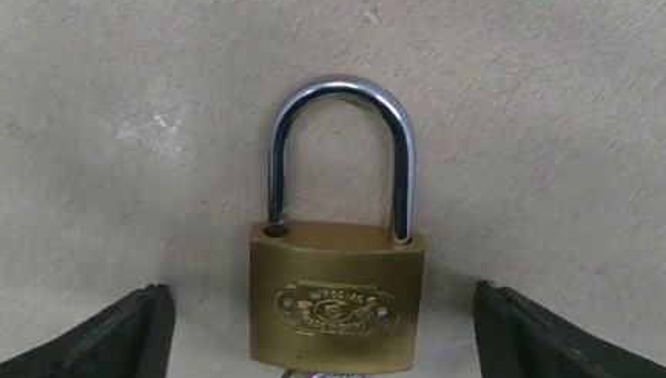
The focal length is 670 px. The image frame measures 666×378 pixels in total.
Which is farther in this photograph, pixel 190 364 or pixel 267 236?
pixel 190 364

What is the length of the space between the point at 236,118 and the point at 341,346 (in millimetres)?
54

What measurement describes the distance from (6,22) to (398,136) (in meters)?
0.083

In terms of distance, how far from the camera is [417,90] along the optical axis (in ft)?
0.446

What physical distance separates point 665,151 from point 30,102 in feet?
0.439

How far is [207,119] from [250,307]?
0.043 meters

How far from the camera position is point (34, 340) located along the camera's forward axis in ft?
0.537

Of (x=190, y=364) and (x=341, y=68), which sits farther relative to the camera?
(x=190, y=364)

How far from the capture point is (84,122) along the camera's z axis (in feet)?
0.466

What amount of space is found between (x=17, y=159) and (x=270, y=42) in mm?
62

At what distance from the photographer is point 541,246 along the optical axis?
14.8 centimetres

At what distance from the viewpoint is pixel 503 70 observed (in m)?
0.134

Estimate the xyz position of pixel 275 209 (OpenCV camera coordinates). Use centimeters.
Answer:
(-1.3, 0.4, 14.6)

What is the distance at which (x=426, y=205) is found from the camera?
14.5 cm

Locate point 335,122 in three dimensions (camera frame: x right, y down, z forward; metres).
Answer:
(0.000, -0.014, 0.139)

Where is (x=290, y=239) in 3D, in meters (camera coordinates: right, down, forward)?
(-0.009, 0.011, 0.141)

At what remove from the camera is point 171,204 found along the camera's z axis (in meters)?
0.148

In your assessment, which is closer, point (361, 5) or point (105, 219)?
point (361, 5)

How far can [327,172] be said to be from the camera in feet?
0.471

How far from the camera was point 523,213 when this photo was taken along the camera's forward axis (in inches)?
5.71
